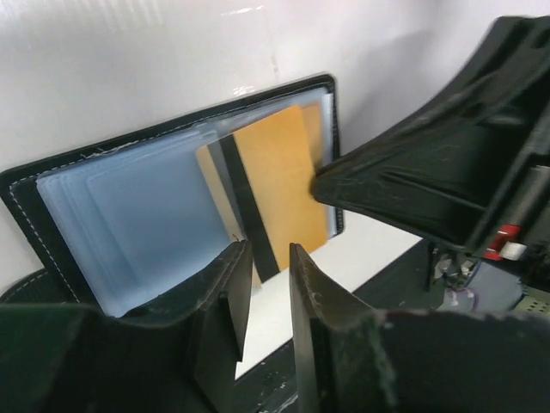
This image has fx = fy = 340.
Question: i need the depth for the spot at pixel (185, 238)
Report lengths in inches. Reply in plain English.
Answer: The spot at pixel (185, 238) is at a depth of 6.4 in.

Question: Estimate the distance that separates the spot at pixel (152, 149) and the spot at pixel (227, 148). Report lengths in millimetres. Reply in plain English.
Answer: A straight line from the spot at pixel (152, 149) to the spot at pixel (227, 148) would be 32 mm long.

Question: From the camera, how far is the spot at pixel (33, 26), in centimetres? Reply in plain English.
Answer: From the viewpoint of this photo, the spot at pixel (33, 26) is 10.8 cm away.

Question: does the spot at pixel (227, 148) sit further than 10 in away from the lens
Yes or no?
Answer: no

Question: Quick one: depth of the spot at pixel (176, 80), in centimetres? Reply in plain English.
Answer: The distance from the camera to the spot at pixel (176, 80) is 14.0 cm.

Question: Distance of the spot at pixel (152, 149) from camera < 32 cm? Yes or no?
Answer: yes

